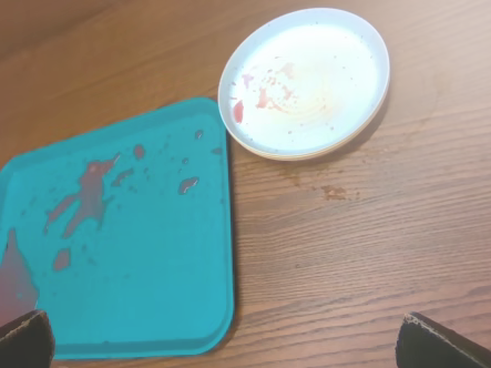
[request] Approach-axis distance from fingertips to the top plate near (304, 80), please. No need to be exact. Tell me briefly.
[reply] Roughly 35 centimeters ahead of the tips.
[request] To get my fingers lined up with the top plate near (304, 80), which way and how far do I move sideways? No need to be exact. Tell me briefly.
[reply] Looks like 9 centimeters right.
